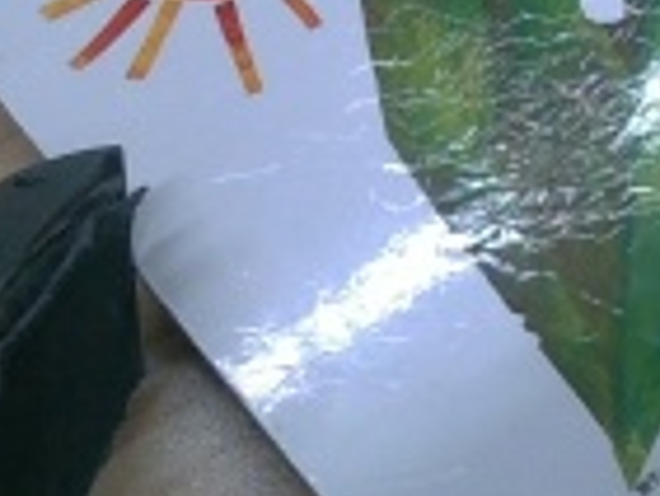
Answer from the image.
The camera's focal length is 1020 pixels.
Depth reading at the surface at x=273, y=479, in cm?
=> About 10.8 cm.
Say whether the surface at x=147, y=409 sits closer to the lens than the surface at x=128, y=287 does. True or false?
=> False.
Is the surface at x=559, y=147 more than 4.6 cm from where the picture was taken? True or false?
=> True.
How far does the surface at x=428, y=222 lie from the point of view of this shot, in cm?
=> About 10.0 cm.
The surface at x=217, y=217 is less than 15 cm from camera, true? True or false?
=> True.
